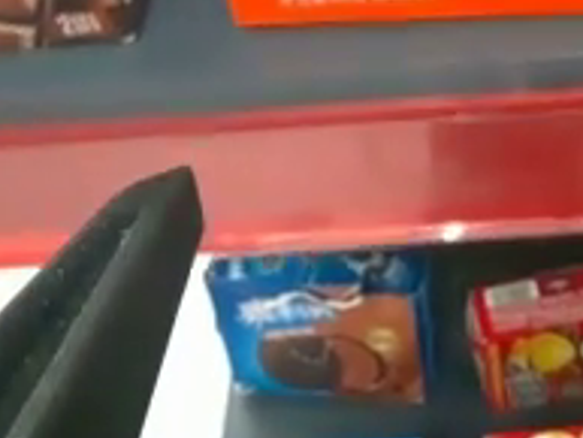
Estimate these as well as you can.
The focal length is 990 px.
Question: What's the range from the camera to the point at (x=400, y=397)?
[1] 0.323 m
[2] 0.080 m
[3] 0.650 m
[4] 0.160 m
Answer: 3

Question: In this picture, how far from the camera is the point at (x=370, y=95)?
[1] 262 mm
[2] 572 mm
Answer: 1

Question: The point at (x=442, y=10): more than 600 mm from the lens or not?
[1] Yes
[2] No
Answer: 2

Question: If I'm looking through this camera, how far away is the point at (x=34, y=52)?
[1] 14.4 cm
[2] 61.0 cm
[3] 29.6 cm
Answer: 3

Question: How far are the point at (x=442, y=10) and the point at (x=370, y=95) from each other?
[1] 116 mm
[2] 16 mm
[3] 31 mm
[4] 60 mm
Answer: 3

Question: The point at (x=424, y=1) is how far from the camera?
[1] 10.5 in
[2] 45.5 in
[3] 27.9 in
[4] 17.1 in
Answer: 1

